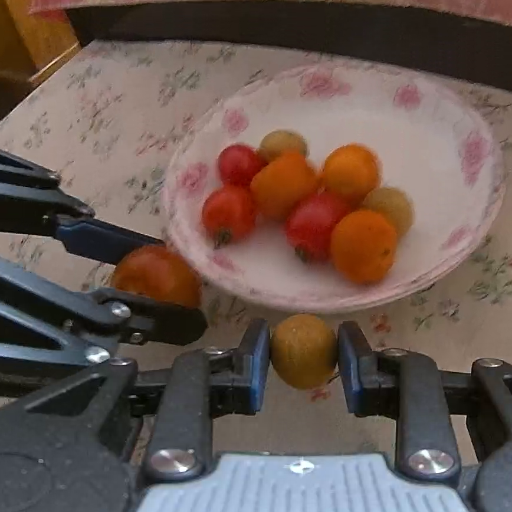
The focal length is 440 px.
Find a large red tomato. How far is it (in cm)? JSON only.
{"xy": [311, 225], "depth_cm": 20.9}
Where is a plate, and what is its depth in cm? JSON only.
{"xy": [436, 150], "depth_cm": 24.9}
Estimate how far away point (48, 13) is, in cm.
44.0
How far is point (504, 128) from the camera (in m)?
0.270
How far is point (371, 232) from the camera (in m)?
0.194
